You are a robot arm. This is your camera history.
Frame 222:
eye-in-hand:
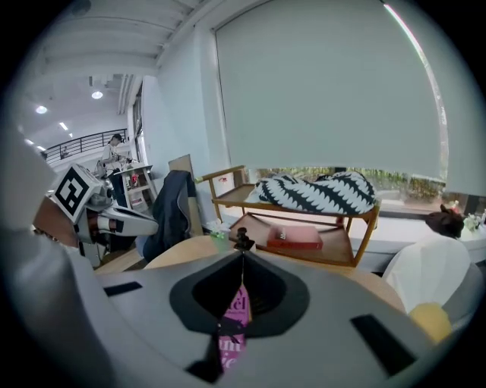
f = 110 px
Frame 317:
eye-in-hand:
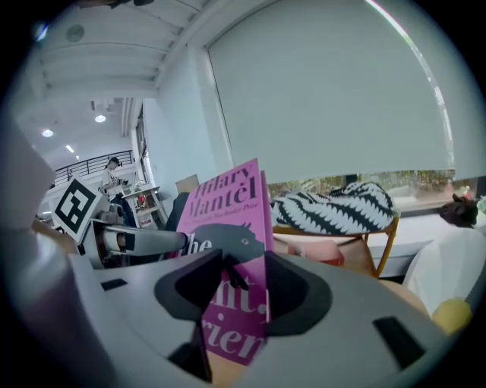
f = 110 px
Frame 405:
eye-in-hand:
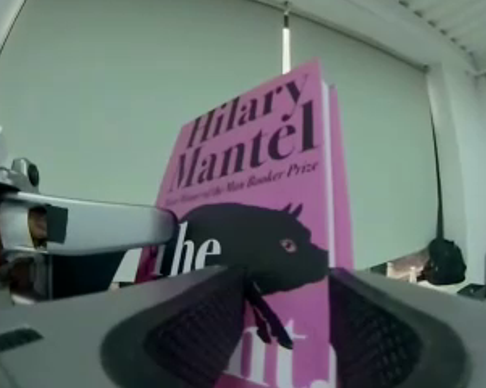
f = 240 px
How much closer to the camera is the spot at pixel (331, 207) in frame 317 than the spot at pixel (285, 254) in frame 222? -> 15.5 centimetres
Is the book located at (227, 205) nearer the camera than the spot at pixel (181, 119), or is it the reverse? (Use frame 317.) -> the book located at (227, 205)
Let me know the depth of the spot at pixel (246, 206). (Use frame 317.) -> ~12.4 centimetres
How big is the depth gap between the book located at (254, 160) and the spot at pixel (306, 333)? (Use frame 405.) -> ~3.7 centimetres
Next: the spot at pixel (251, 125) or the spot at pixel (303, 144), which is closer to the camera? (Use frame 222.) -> the spot at pixel (303, 144)
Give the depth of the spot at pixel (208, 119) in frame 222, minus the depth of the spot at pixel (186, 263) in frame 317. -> 75.3 centimetres
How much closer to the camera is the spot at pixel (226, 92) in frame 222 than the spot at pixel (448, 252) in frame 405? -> 89.5 centimetres
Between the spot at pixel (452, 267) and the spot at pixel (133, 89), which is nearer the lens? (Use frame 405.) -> the spot at pixel (133, 89)
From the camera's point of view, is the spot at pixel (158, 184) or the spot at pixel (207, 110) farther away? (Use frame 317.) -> the spot at pixel (158, 184)
